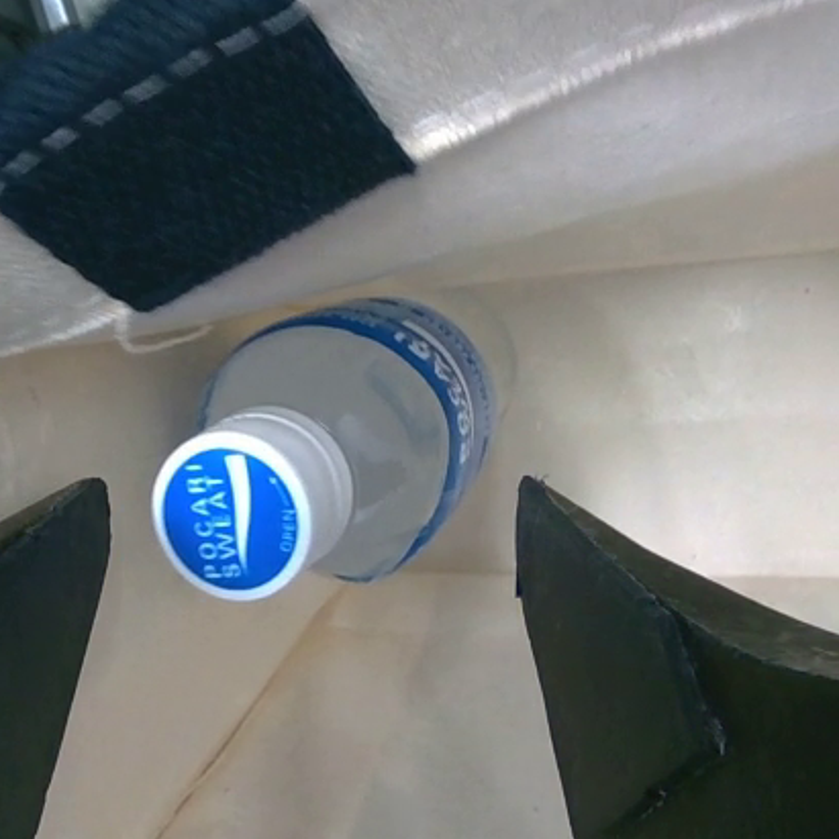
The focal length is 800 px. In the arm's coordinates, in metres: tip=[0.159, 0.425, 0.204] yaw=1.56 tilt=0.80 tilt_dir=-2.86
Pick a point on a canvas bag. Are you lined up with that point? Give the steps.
Canvas bag: at (617, 96)
Spot straight below the gripper: (306, 496)
Offset right in the picture ≈ 0.050 m
Offset up in the picture ≈ 0.060 m
Picture right, in the arm's axes = (cos(yaw), sin(yaw)) = (cos(1.56), sin(1.56)) = (0.011, 1.000)
Picture up, in the arm's axes = (-sin(yaw), cos(yaw)) = (-1.000, 0.011)
Move = offset right × picture right + offset up × picture up = 0.050 × (0.011, 1.000) + 0.060 × (-1.000, 0.011) = (-0.059, 0.051) m
Goal = tip + move = (0.159, 0.425) + (-0.059, 0.051) = (0.100, 0.476) m
Length of the move = √((-0.059)² + 0.051²) = 0.078 m
Lined up (within 0.02 m)? 0.078 ≥ 0.02, so no
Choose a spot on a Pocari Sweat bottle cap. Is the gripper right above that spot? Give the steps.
Pocari Sweat bottle cap: at (254, 495)
Spot straight below the gripper: (306, 496)
Offset right in the picture ≈ -0.002 m
Offset up in the picture ≈ 0.006 m
Picture right, in the arm's axes = (cos(yaw), sin(yaw)) = (cos(1.56), sin(1.56)) = (0.011, 1.000)
Picture up, in the arm's axes = (-sin(yaw), cos(yaw)) = (-1.000, 0.011)
Move = offset right × picture right + offset up × picture up = -0.002 × (0.011, 1.000) + 0.006 × (-1.000, 0.011) = (-0.006, -0.002) m
Goal = tip + move = (0.159, 0.425) + (-0.006, -0.002) = (0.153, 0.423) m
Length of the move = √((-0.006)² + (-0.002)²) = 0.006 m
Lined up (within 0.02 m)? 0.006 < 0.02, so yes
